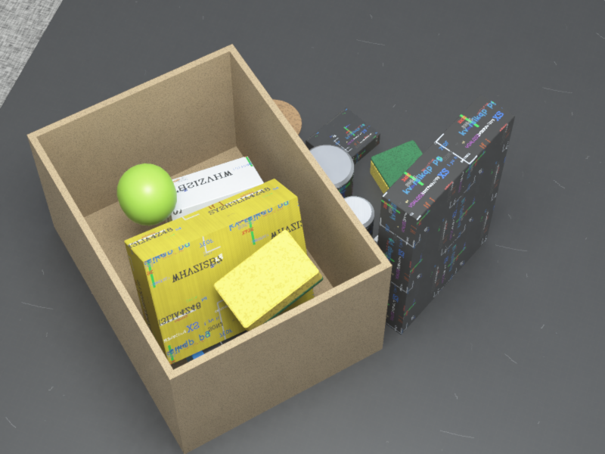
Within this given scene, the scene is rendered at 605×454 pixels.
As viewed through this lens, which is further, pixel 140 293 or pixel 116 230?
pixel 116 230

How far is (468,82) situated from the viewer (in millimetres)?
1996

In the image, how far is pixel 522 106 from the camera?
197.2 centimetres

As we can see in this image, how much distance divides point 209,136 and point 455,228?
406mm

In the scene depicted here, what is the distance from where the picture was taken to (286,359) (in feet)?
5.30

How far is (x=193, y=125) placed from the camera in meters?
1.83

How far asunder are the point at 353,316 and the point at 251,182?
247mm

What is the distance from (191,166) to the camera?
1.91m

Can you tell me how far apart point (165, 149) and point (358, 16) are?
42.6 centimetres

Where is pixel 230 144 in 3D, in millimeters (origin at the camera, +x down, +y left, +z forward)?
(-122, 106, 1914)

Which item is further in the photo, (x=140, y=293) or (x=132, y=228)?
(x=132, y=228)

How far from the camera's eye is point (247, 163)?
1.78 metres

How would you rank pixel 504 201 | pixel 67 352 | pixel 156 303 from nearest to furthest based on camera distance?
pixel 156 303 → pixel 67 352 → pixel 504 201

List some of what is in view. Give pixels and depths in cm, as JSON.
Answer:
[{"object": "box", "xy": [346, 135], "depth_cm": 190.9}]

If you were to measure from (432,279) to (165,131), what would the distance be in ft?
1.38

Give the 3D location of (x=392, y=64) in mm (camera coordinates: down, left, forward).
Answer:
(-251, -140, 2014)

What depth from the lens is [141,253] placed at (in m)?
1.58

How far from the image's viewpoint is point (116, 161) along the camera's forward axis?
5.903 ft
